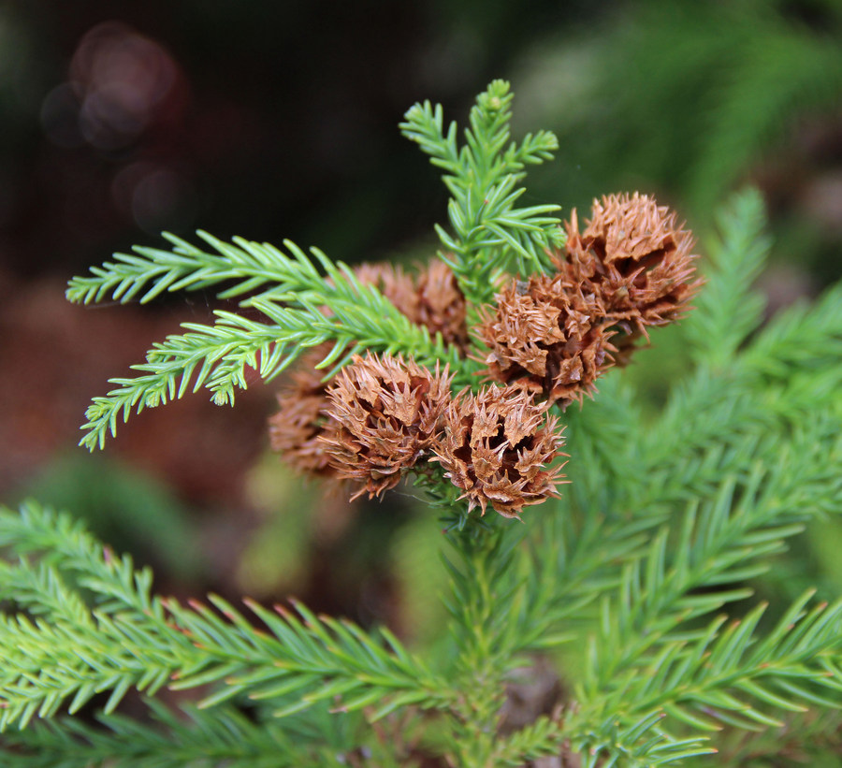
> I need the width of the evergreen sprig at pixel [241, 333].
A gripper closing on the evergreen sprig at pixel [241, 333] needs an opening of about 2.5 cm.
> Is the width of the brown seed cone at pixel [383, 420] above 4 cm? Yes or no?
No.
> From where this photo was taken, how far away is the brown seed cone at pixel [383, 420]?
The depth of the brown seed cone at pixel [383, 420] is 15.5 cm.
